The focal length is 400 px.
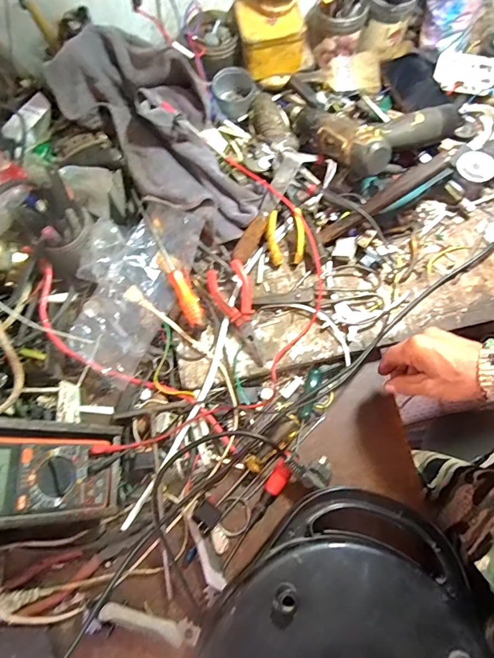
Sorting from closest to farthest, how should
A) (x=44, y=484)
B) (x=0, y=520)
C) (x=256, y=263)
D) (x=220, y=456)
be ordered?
(x=0, y=520)
(x=44, y=484)
(x=220, y=456)
(x=256, y=263)

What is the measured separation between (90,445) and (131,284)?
0.229 metres

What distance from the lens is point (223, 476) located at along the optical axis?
1.736 feet

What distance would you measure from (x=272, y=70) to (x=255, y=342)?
47.4 cm

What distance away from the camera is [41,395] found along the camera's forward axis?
0.533m

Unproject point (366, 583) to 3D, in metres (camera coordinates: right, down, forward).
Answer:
(0.125, 0.265, 0.416)

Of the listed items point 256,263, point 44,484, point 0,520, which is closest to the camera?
point 0,520

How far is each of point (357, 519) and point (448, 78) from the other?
2.313ft

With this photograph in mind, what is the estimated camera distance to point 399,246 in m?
0.609

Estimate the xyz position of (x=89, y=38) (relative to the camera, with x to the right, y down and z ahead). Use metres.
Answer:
(-0.215, -0.397, 0.546)

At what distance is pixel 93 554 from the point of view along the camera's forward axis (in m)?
0.494

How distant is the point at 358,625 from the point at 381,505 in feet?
0.426

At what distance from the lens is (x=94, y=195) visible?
550 millimetres

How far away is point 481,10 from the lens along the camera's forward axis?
73.0 cm

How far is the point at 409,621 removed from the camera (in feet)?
1.332

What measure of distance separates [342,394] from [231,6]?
2.115 ft

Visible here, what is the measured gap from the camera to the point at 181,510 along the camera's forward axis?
509 millimetres

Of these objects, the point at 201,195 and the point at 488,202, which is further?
the point at 488,202

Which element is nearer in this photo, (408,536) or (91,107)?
(408,536)

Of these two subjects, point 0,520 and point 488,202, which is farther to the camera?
point 488,202

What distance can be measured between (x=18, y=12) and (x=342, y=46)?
49.1cm

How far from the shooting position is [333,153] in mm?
576

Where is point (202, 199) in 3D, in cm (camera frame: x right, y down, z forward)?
(-6.2, -18.3, 56.5)
